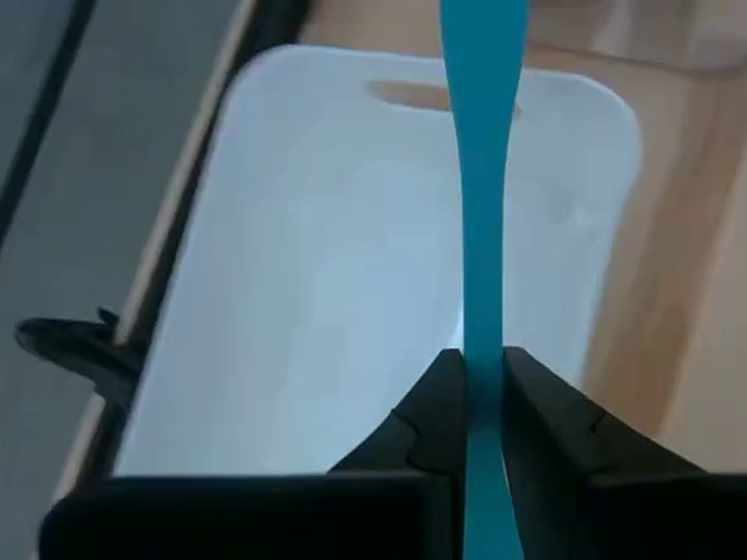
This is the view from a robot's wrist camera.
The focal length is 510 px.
TCP centering move for the blue spoon @ (476, 187)	Left 0.3 cm, up 3.9 cm.
lateral move to align with the tray @ (299, 280)	Left 7.7 cm.
fingers to the blue spoon @ (476, 187) forward along the tool axis	0.9 cm.
the tray @ (299, 280) approach depth from fingertips	12.7 cm.
